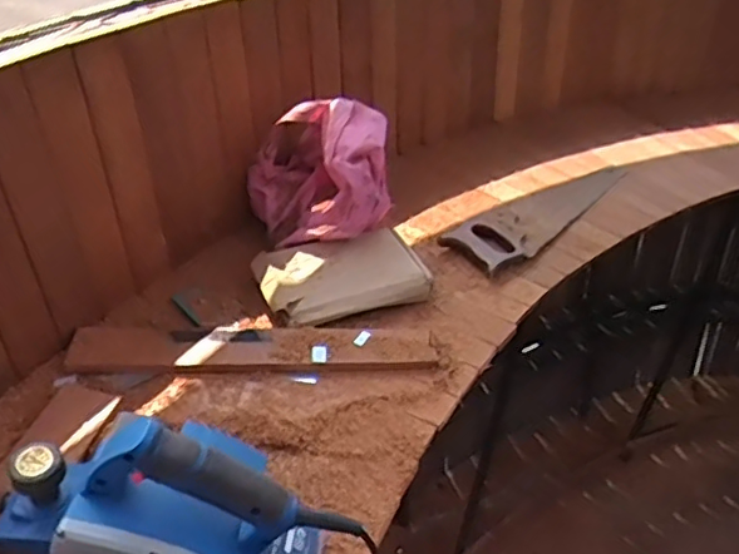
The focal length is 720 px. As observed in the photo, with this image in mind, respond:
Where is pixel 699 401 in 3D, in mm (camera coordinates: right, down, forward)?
(962, 364, 2140)

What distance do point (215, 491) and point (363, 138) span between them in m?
0.580

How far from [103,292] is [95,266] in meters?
0.038

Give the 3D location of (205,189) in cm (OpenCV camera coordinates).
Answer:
(-22.9, -12.1, 98.9)

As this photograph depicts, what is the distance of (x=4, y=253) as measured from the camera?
0.734 m

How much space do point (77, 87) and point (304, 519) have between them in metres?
0.528

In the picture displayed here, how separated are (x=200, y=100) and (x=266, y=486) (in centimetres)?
58.0

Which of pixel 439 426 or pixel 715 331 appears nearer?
pixel 439 426

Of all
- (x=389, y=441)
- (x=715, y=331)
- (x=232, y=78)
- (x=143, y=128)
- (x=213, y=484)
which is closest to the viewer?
(x=213, y=484)

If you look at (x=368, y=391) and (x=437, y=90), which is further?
(x=437, y=90)

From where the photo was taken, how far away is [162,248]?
3.096ft

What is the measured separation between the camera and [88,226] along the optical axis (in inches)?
32.60

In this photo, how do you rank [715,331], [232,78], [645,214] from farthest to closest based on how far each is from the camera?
[715,331], [645,214], [232,78]

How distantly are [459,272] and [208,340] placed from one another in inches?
14.89

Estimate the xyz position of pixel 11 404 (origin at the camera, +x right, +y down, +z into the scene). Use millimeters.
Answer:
(-376, 134, 739)

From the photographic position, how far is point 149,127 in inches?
34.94

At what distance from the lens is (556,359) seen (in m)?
1.836

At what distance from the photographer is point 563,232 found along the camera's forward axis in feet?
3.691

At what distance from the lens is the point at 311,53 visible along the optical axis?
1109 mm

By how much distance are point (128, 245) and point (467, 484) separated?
46.64 inches

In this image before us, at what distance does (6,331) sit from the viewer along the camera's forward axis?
748 millimetres

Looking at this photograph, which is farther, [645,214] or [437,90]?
[437,90]

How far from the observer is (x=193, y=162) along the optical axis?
95.9 cm
